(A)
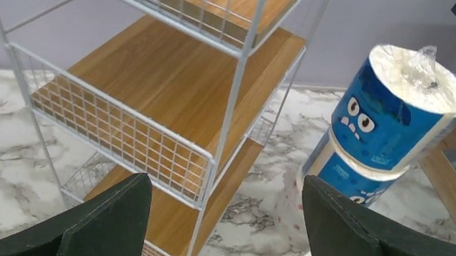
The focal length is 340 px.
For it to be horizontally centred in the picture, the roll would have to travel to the left.
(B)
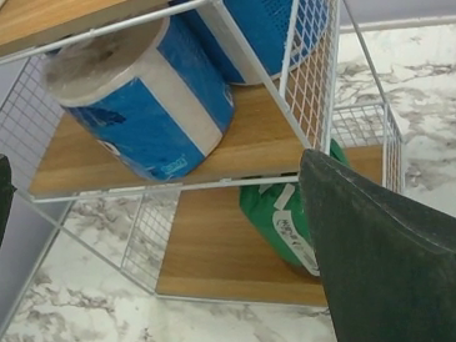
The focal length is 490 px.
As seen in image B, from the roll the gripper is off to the right.
